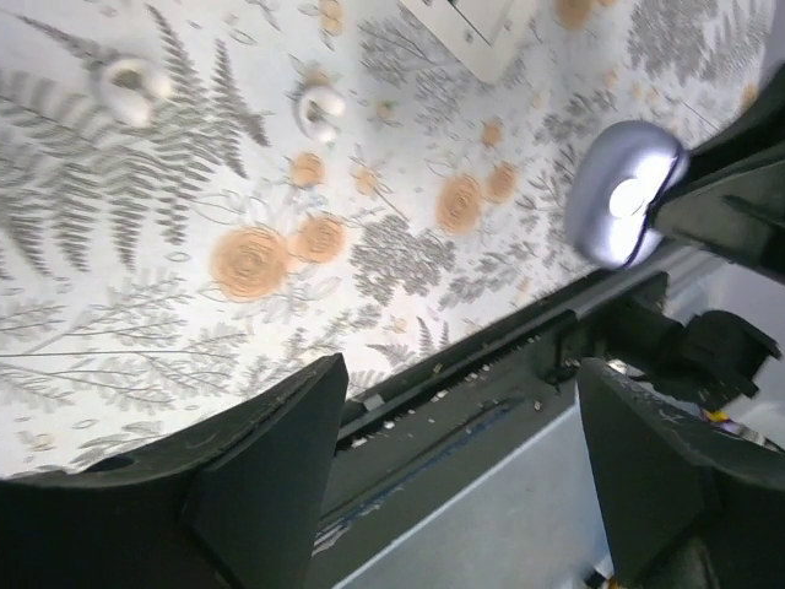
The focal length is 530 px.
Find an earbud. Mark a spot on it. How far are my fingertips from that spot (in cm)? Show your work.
Where the fingertips would meet: pixel (459, 366), depth ≈ 14.9 cm
Earbud: pixel (134, 80), depth ≈ 21.2 cm
Forward = object depth − fingertip depth = 21.2 − 14.9 = 6.3 cm
Right of the fingertips ≈ -13.3 cm
Down from the fingertips ≈ -10.8 cm
Distance = √(forward² + right² + down²) = √(6.3² + (-13.3)² + (-10.8)²) = 18.3 cm
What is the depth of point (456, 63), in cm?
32.2
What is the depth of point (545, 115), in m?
0.394
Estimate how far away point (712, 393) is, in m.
0.464
